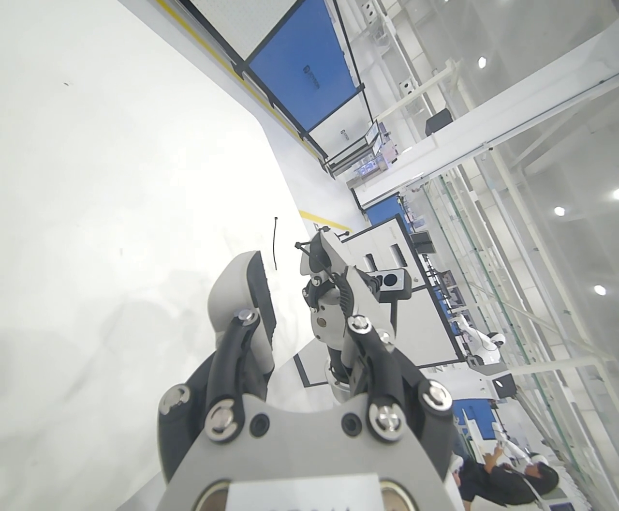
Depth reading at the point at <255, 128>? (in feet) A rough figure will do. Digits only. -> 2
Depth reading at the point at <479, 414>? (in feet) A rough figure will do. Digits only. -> 9
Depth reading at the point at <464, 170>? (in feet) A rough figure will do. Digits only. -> 13
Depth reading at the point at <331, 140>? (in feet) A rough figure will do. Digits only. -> 11
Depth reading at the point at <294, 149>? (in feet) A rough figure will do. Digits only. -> 8
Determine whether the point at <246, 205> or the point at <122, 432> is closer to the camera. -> point at <122, 432>
